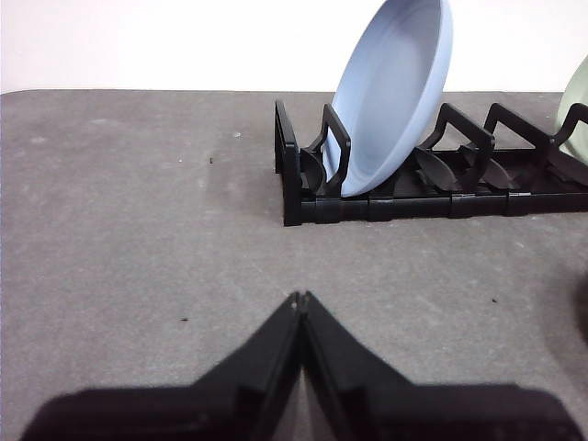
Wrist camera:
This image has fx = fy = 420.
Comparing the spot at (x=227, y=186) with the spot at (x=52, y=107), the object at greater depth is the spot at (x=52, y=107).
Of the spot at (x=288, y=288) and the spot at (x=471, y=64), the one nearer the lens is the spot at (x=288, y=288).
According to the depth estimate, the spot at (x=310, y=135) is 57.2 centimeters from the camera.
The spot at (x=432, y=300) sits 30.8 centimeters from the camera.
